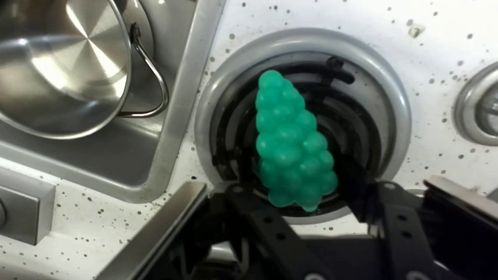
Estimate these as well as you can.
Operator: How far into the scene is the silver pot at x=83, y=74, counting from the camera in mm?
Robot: 215
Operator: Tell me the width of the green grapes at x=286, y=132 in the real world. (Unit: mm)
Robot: 35
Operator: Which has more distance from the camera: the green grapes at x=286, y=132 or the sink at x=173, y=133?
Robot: sink
